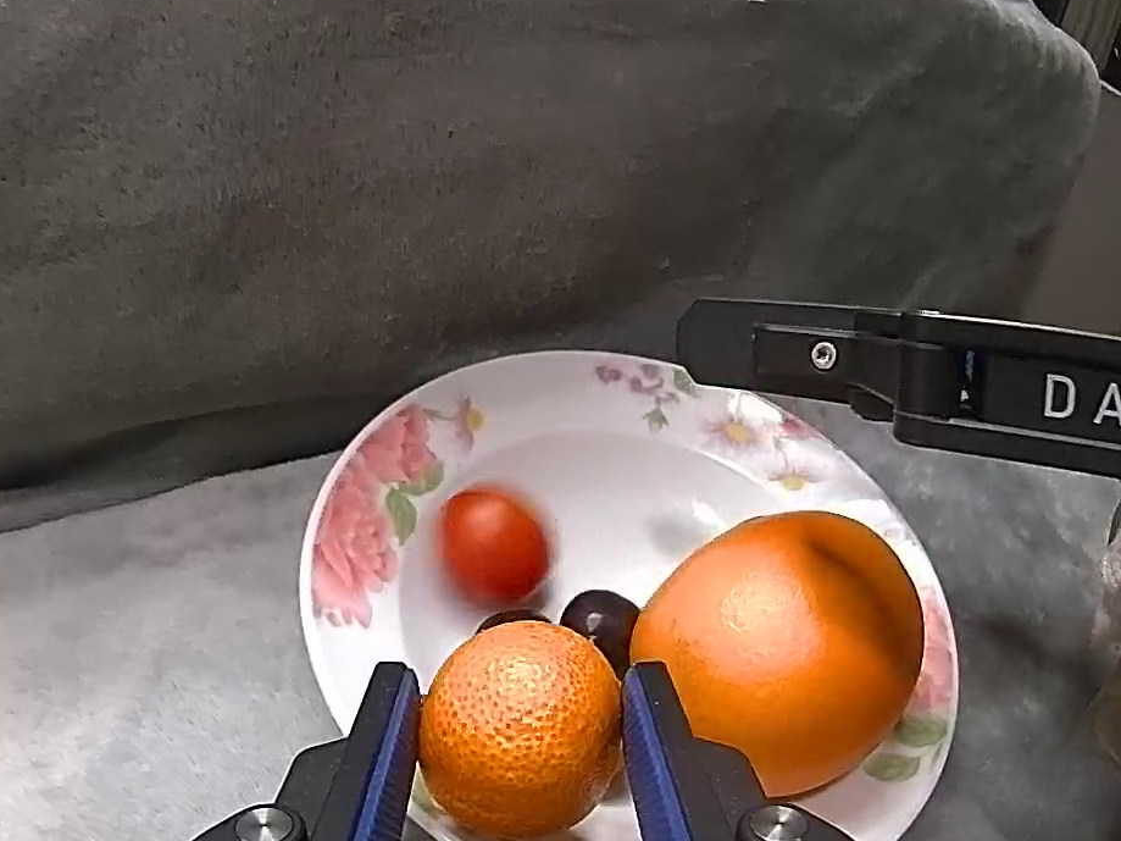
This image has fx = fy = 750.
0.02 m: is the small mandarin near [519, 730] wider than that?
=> Yes.
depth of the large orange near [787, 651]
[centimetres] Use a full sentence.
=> In camera coordinates, the large orange near [787, 651] has a depth of 14.2 cm.
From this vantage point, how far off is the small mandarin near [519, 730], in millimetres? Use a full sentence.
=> The range from the camera to the small mandarin near [519, 730] is 106 mm.
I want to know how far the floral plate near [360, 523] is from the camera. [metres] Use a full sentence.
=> The range from the camera to the floral plate near [360, 523] is 0.190 m.
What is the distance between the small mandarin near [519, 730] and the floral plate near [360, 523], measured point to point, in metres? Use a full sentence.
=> The distance of the small mandarin near [519, 730] from the floral plate near [360, 523] is about 0.097 m.
